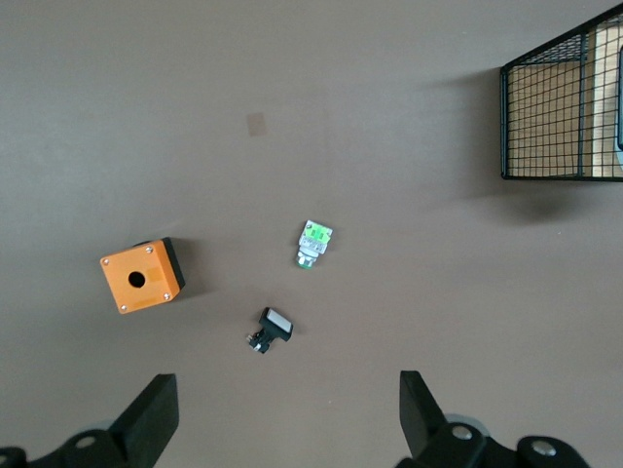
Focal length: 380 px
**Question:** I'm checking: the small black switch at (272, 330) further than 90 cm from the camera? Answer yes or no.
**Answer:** No.

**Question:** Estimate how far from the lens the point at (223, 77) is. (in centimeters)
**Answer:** Around 50.5 cm.

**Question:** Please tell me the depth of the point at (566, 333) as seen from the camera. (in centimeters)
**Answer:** Around 60.2 cm.

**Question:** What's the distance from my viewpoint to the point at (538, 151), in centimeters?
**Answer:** Around 49.9 cm.

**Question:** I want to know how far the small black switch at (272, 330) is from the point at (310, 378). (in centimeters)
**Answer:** Around 11.6 cm.

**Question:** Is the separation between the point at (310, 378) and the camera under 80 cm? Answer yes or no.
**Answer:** Yes.

